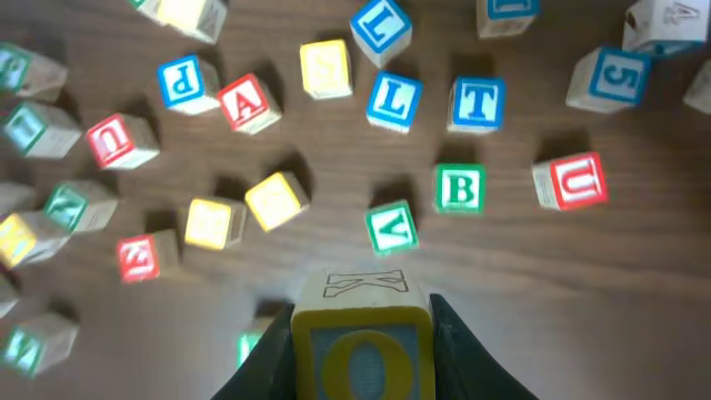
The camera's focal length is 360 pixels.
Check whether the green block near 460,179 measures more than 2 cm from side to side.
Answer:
Yes
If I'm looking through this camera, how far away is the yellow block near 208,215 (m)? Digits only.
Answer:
0.253
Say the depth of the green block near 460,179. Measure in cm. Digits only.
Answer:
23.0
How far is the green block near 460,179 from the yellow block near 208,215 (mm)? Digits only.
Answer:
173
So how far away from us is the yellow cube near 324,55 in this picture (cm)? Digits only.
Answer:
23.7
